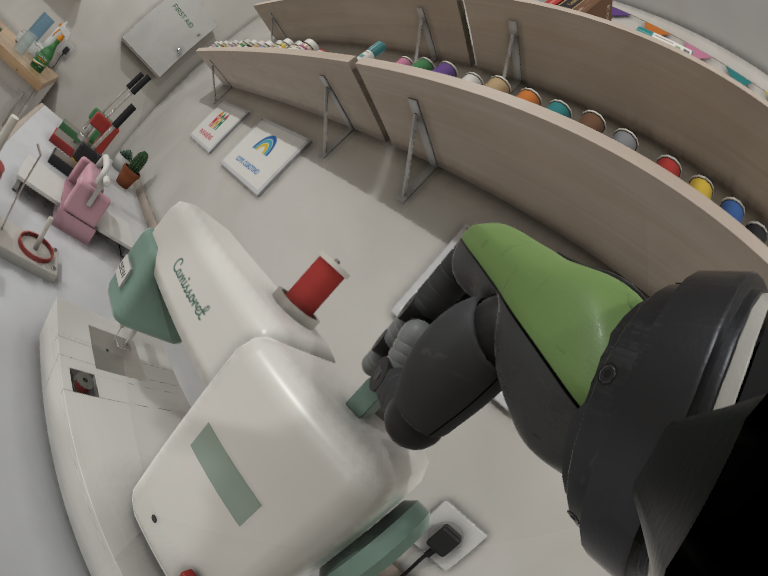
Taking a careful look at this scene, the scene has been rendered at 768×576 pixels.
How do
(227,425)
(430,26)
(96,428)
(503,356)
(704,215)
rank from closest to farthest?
(503,356), (227,425), (96,428), (704,215), (430,26)

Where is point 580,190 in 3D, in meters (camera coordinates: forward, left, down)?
(0.375, -0.256, -0.127)

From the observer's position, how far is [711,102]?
30.9cm

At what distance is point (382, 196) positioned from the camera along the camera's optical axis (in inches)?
25.12

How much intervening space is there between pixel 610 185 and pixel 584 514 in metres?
0.402

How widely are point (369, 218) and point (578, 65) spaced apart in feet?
1.761

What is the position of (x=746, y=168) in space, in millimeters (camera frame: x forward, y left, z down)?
(324, -659, -217)

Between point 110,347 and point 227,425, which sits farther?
point 110,347

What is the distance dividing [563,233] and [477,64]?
1.699 ft

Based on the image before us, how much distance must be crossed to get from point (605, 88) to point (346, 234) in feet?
1.995

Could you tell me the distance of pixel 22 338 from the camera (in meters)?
0.225

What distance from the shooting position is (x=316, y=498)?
0.409 feet

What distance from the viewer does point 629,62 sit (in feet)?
1.287

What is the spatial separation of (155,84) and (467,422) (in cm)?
230.9

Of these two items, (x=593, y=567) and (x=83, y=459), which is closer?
(x=83, y=459)

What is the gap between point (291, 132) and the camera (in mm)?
812

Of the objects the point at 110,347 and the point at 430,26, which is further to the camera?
the point at 430,26

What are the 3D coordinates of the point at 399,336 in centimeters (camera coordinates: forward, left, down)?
(14.5, -0.7, 2.1)

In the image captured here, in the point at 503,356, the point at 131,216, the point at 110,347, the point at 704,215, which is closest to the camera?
the point at 503,356

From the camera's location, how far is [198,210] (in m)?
0.287

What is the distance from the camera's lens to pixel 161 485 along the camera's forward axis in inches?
5.95

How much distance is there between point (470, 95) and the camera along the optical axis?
0.383 m

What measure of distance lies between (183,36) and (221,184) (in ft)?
4.524
